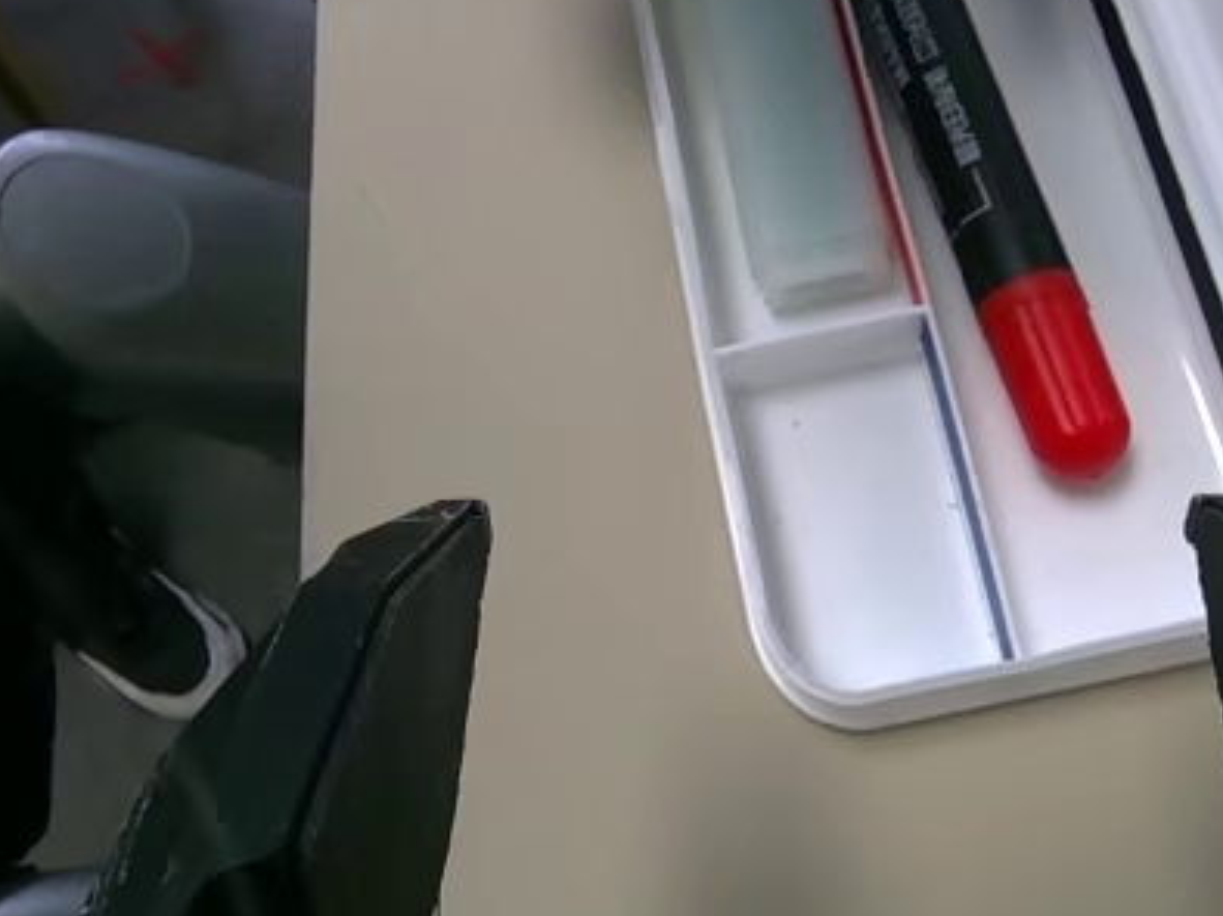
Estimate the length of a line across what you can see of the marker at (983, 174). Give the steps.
Real span: about 1.6 cm
Endpoints: (936, 194), (1025, 157)
Apparent span = sqrt((1025 - 936)^2 + (194 - 157)^2) = 96 px
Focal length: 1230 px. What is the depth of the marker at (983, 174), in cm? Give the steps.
Depth = focal length * real span / apparent span = 1230 * 1.6 / 96 = 20.5 cm
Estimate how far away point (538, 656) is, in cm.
20.2
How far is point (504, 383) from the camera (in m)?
0.220
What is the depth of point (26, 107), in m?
1.029
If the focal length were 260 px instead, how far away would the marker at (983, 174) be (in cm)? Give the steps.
Depth = focal length * real span / apparent span = 260 * 1.6 / 96 = 4.3 cm
